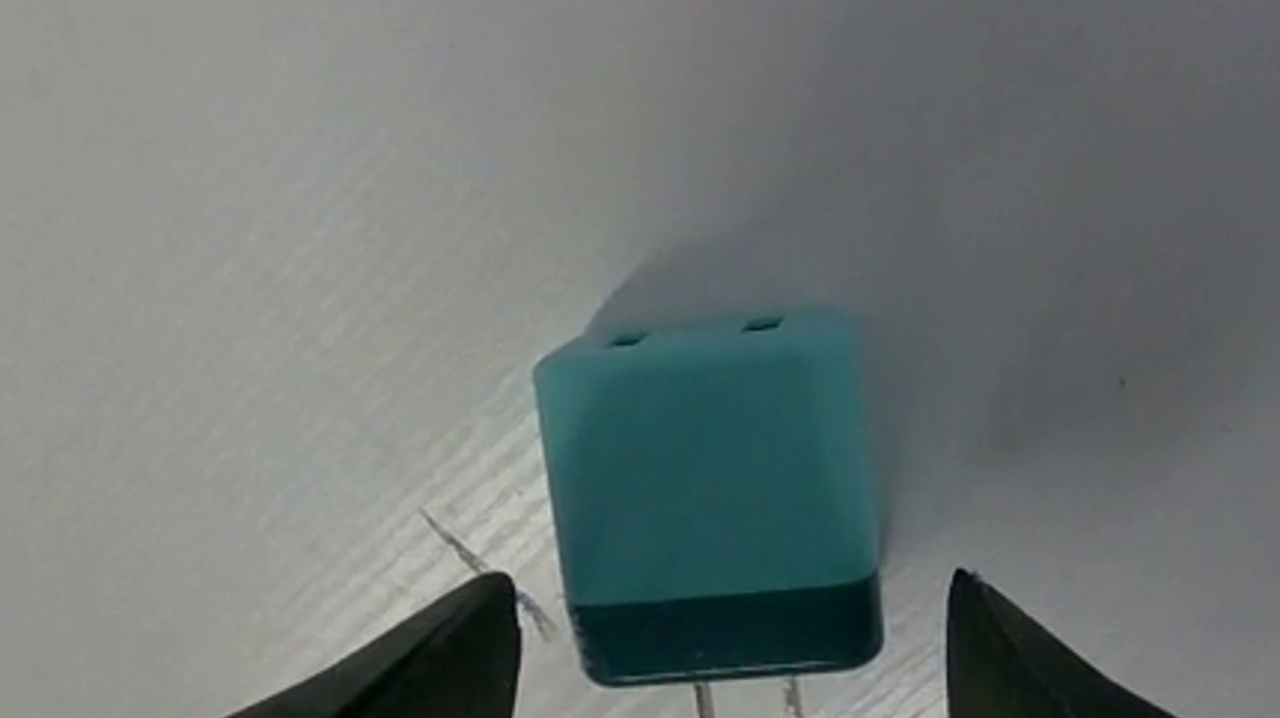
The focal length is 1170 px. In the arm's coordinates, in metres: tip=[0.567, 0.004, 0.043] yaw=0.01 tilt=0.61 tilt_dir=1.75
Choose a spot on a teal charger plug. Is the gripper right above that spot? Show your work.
Teal charger plug: at (706, 445)
Where the gripper would land: (726, 606)
Gap right in the image ~ -0.001 m
Gap up in the image ~ 0.023 m
Image right, in the arm's axes = (cos(yaw), sin(yaw)) = (cos(0.01), sin(0.01)) = (1.000, 0.010)
Image up, in the arm's axes = (-sin(yaw), cos(yaw)) = (-0.010, 1.000)
Move = gap right * image right + gap up * image up = -0.001 * (1.000, 0.010) + 0.023 * (-0.010, 1.000) = (-0.001, 0.023) m
Target = tip + move = (0.567, 0.004) + (-0.001, 0.023) = (0.566, 0.027) m
Length of the move = sqrt((-0.001)**2 + 0.023**2) = 0.023 m
Lined up (within 0.02 m)? 0.023 >= 0.02, so no
